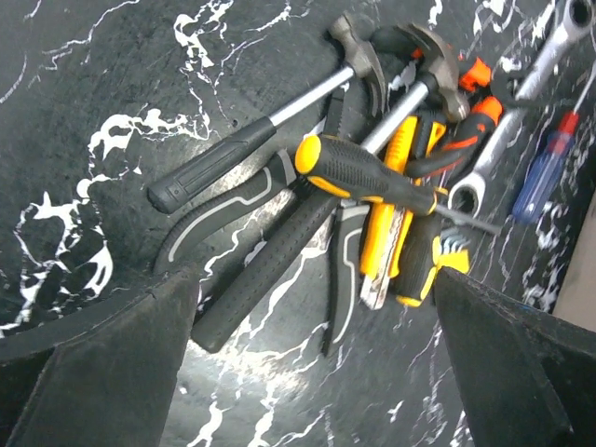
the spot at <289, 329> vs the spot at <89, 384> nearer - The spot at <89, 384>
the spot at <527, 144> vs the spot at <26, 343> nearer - The spot at <26, 343>
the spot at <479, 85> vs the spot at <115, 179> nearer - The spot at <115, 179>
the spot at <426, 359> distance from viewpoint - 30.2 centimetres
